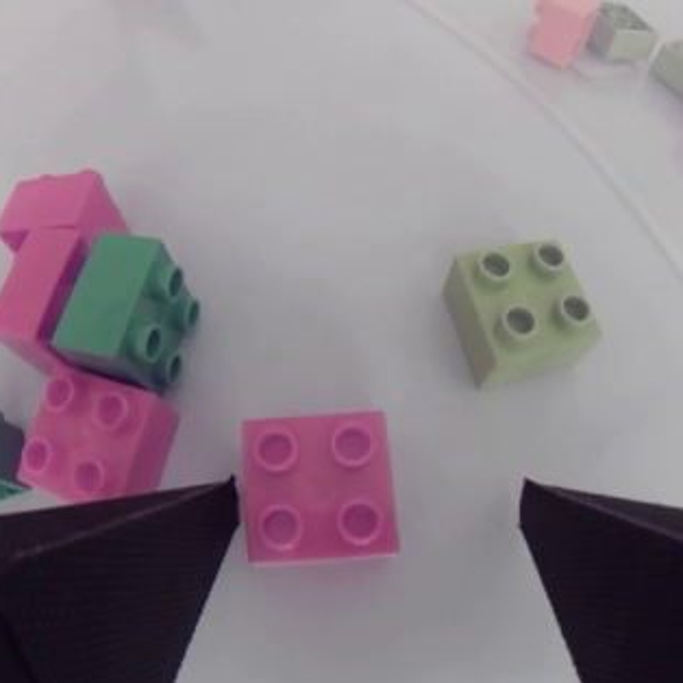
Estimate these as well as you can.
Q1. Which side of the lime brick at (514, 294) needs a block so the pink brick at (314, 460) can't slide sideways into it, right or left, from the camera's view?
A1. left

Q2. If the pink brick at (314, 460) and the lime brick at (514, 294) were packed in a box in reverse order from how the photo shows them, which side would the pink brick at (314, 460) be on, right or left?
A2. right

